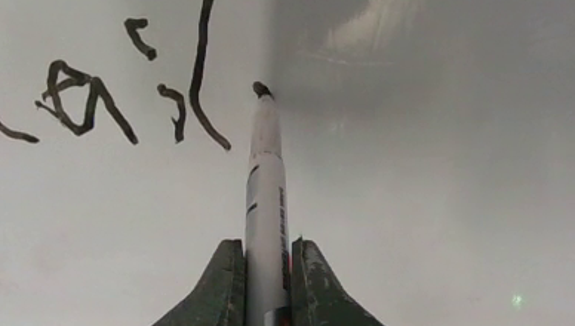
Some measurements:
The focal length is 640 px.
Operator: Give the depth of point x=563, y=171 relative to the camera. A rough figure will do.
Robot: about 0.20 m
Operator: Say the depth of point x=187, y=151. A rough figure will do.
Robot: about 0.20 m
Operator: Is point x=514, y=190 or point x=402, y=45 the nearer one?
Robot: point x=402, y=45
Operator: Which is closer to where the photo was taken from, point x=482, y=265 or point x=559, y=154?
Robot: point x=559, y=154
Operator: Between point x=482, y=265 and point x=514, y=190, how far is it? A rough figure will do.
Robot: about 0.04 m
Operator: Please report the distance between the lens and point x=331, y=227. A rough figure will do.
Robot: about 0.22 m
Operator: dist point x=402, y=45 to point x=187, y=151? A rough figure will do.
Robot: about 0.07 m
